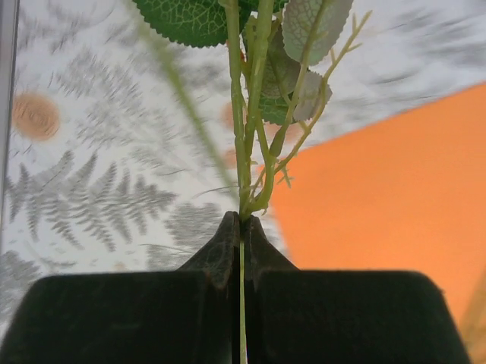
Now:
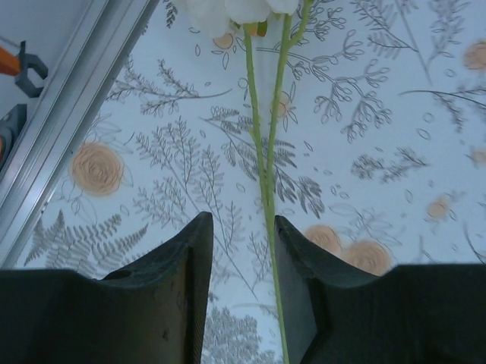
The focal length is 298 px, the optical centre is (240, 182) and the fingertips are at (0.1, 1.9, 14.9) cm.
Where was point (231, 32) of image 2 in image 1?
out of view
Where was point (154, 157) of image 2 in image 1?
[77, 89]
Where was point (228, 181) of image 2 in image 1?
[144, 88]
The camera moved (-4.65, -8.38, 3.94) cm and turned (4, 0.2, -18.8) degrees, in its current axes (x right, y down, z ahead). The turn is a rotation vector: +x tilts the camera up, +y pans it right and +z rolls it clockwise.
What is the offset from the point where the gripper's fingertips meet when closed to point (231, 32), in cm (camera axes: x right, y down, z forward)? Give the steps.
Match in image 1: out of view, so can't triangulate
Depth by eye ≈ 19.3 cm
Right of the camera = (x - centre x) · depth / focal length = (231 - 240) · 19.3 / 298 = -0.6 cm
Down from the camera = (y - centre y) · depth / focal length = (32 - 182) · 19.3 / 298 = -9.7 cm
Offset = (right, down, depth) - fingertips = (-0.6, -9.7, 19.3) - (0.1, 1.9, 14.9) = (-0.7, -11.6, 4.4) cm
Between the fingers? no
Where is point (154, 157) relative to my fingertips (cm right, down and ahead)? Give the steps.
Match in image 1: (77, 89)
Lens distortion: small
Without the rotation = (77, 89) rotated by (-4, -0.2, 18.8) degrees = (114, 65)
Parallax in y = 65 - 157 = -92 px
Pixels from centre = 65 - 182 = -117 px
Depth = (focal length · move down - pixels from centre · move ahead) / parallax = (298 · (-8.38) - (-117) · 3.94) / (-92) = (-2497.24 - (-460.98)) / (-92) = -2036.26 / (-92) = 22.1 cm
Right of the camera = (x - centre x) · depth / focal length = (154 - 240) · 22.1 / 298 = -6.4 cm
Down from the camera = (y - centre y) · depth / focal length = (157 - 182) · 22.1 / 298 = -1.9 cm
Offset = (right, down, depth) - fingertips = (-6.4, -1.9, 22.1) - (0.1, 1.9, 14.9) = (-6.5, -3.8, 7.2) cm
Between the fingers? no
